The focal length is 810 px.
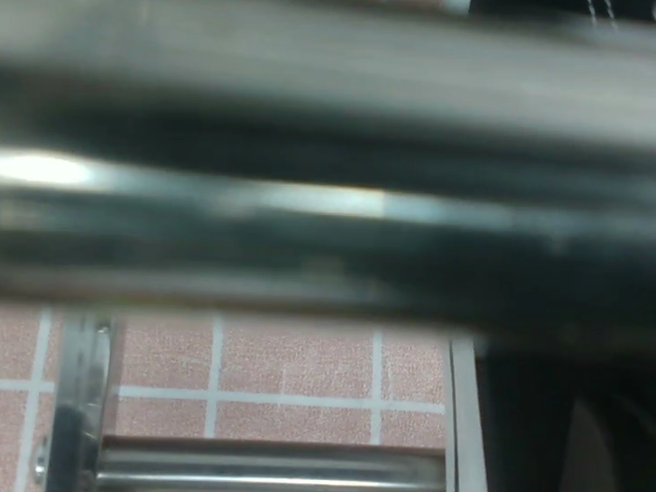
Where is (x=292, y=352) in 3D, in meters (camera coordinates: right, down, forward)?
(-0.010, 0.032, 0.242)

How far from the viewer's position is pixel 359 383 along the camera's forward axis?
0.243 metres

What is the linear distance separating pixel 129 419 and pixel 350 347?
68mm

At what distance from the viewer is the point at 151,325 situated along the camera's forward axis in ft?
0.773

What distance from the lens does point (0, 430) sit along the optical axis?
21.8 cm

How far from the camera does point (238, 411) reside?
0.764ft

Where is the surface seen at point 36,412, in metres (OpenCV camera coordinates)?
(-0.079, 0.045, 0.221)

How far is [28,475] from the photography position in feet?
0.706

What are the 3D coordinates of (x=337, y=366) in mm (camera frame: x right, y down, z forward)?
(3, 36, 243)

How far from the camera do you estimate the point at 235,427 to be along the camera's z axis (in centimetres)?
23.1

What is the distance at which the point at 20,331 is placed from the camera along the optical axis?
22.7 cm

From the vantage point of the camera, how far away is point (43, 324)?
22.9 centimetres

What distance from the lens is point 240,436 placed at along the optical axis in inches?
9.07
